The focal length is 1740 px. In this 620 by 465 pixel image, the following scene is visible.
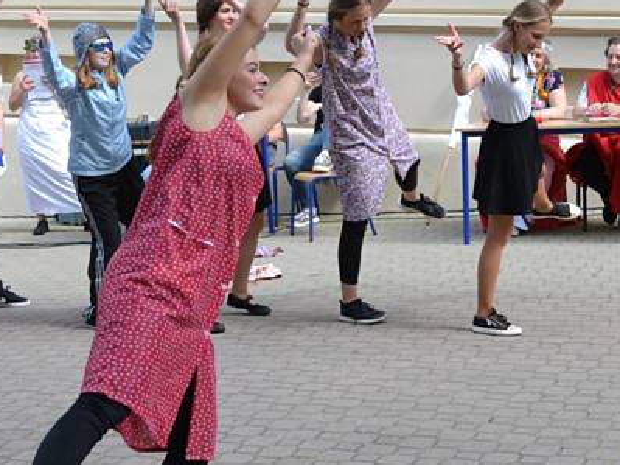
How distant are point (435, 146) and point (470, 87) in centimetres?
589

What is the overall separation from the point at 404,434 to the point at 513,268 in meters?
4.52

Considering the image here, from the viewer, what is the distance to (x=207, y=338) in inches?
192

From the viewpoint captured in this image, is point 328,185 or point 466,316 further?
point 328,185

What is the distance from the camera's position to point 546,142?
1323 centimetres

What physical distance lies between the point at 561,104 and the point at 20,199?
6313mm

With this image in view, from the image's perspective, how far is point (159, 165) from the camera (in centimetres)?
483

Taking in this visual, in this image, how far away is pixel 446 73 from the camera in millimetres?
14764

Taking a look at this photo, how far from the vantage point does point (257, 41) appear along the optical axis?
4831 mm

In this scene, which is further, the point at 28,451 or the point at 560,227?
the point at 560,227

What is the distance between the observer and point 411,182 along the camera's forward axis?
41.8ft

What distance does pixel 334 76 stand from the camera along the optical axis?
9.51 metres

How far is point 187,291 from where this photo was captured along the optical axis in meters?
4.76

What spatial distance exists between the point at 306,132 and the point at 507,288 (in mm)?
5083

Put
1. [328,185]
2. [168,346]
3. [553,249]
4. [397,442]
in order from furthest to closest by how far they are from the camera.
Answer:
[328,185] > [553,249] > [397,442] > [168,346]

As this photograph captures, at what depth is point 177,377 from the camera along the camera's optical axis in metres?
4.75

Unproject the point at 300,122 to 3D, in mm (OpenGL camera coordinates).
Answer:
(-79, 928, -14598)

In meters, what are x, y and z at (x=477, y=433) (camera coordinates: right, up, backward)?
(0.67, -0.79, -6.89)

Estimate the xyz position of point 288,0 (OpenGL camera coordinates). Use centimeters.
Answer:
(-19, 206, -1546)

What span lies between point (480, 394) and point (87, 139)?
2940mm

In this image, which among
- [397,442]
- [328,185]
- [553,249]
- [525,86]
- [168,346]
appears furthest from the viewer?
[328,185]

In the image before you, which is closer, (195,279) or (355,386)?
(195,279)

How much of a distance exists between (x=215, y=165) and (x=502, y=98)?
4.44 metres
